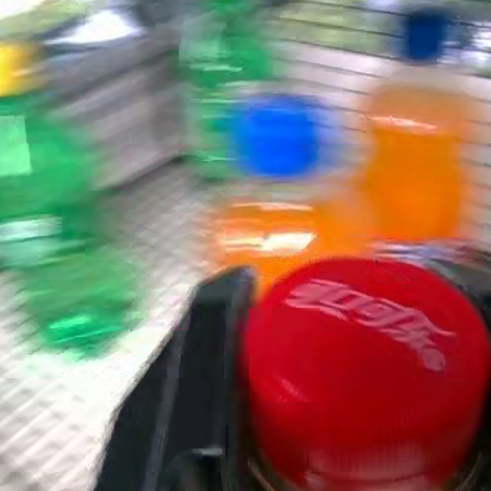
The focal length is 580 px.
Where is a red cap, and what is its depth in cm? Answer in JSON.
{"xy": [368, 356], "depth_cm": 6.5}
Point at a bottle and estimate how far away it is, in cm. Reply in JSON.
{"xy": [27, 164], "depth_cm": 24.8}
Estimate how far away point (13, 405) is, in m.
0.29
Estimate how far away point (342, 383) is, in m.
0.06
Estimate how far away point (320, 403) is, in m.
0.06
